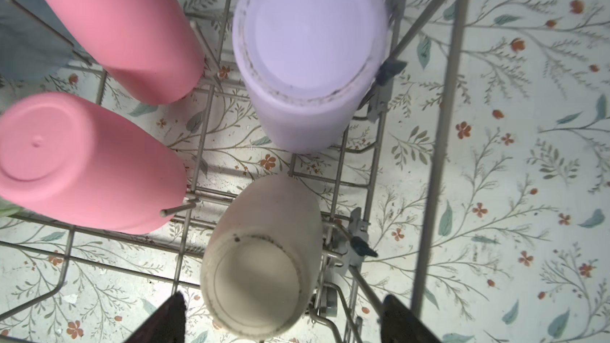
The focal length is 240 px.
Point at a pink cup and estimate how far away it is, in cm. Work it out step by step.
Location: (69, 159)
Opposite edges: (61, 220), (109, 111)
Size in pixels = √((109 - 61)² + (220 - 111)²) = 119 px
True size ≈ 6.7 cm
Distance from the camera = focal length · true size / size in pixels = 240 · 6.7 / 119 = 13.5 cm
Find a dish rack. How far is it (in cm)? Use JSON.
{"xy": [328, 297], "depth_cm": 21.9}
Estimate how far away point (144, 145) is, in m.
0.165
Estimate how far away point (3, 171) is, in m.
0.122
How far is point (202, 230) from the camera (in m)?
0.261
